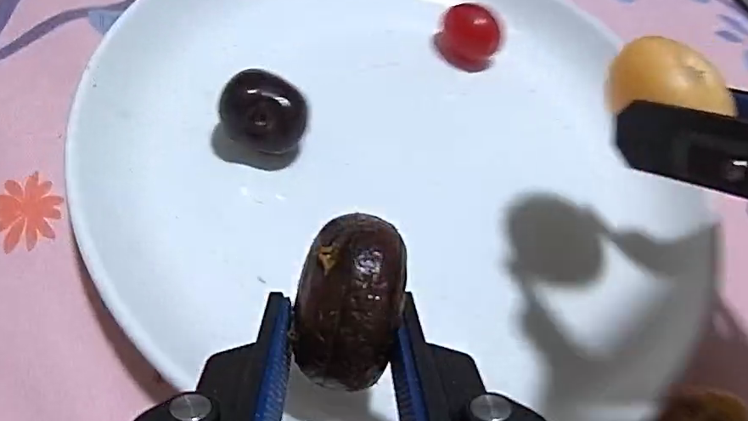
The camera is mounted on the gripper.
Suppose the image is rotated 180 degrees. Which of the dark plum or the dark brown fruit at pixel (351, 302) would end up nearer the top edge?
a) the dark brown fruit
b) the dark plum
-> a
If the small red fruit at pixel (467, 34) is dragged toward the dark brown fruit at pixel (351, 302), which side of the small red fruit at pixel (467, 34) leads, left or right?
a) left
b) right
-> a
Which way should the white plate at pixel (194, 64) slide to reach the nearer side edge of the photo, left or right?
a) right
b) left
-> b
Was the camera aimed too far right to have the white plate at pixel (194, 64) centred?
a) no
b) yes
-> b
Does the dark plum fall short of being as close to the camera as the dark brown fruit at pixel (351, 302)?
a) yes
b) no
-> a
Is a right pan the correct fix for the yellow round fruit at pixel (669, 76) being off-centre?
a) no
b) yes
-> b
